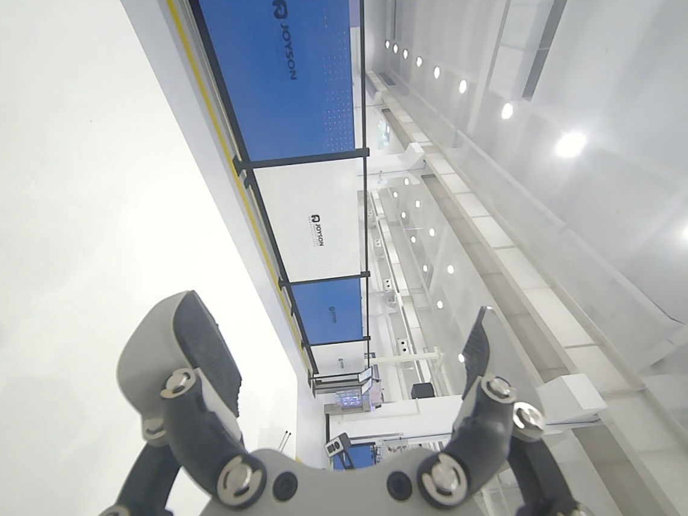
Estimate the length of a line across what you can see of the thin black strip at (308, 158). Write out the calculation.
Actual size ≈ 105.6 cm
Endpoints: (240, 166), (369, 151)
Size in pixels = √((369 - 240)² + (166 - 151)²) = 130 px
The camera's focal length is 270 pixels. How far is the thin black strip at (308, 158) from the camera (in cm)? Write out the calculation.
Depth = focal length · actual size / size in pixels = 270 · 105.6 / 130 = 219.3 cm
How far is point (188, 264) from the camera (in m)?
0.376
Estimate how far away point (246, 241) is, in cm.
229.6
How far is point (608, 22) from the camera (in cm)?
216.1
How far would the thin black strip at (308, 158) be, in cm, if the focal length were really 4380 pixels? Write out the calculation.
Depth = focal length · actual size / size in pixels = 4380 · 105.6 / 130 = 3557.9 cm
